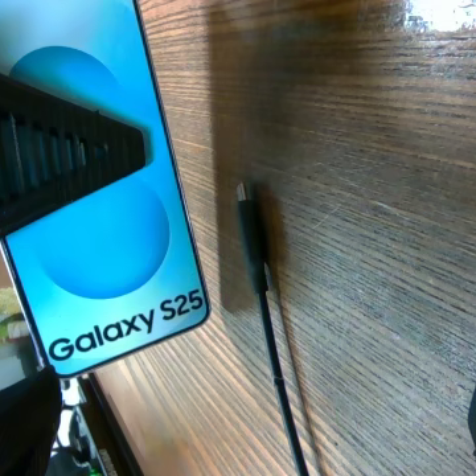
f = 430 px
Query: Estimate the distance from the camera to the phone at [103, 259]. [meters] Number only.
Result: 0.154
Query: What side-to-side motion aligns the claw with the phone at [103, 259] (meters)?
Result: 0.060 left
